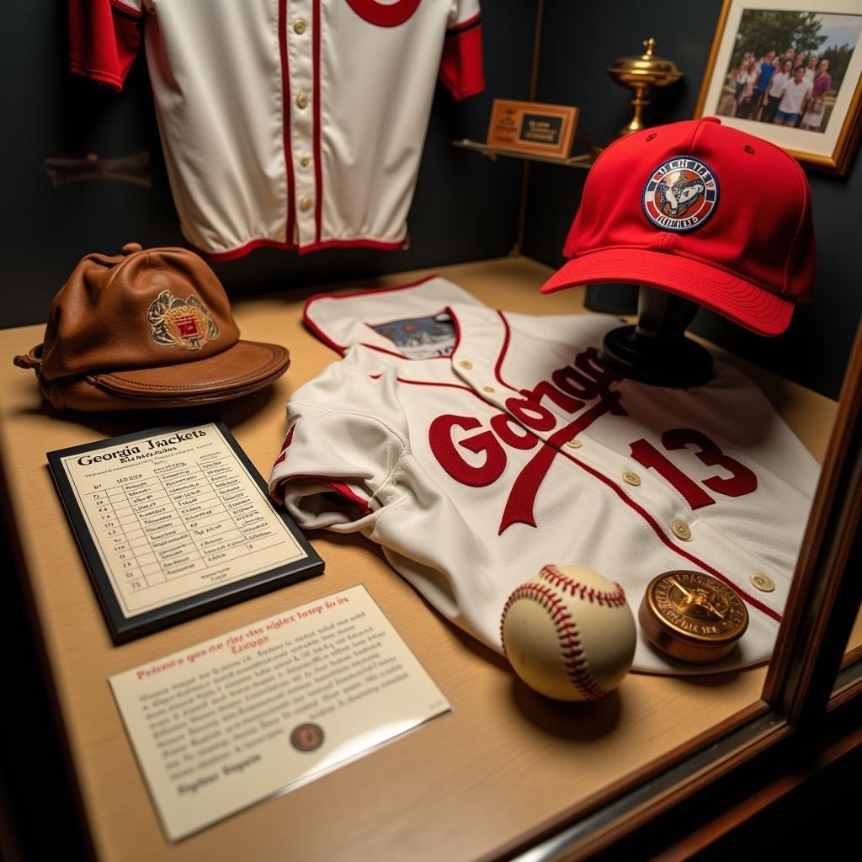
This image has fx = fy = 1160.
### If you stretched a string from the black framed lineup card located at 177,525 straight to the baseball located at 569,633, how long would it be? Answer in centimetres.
28 centimetres.

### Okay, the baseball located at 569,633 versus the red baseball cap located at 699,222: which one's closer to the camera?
The baseball.

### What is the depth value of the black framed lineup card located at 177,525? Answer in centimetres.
76 centimetres.

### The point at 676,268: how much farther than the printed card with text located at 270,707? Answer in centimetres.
20 centimetres.

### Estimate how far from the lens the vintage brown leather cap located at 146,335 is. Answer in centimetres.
85 centimetres.

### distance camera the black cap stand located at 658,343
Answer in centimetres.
93 centimetres.

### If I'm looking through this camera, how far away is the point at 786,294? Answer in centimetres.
85 centimetres.

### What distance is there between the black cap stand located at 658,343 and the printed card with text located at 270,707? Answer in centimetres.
46 centimetres.

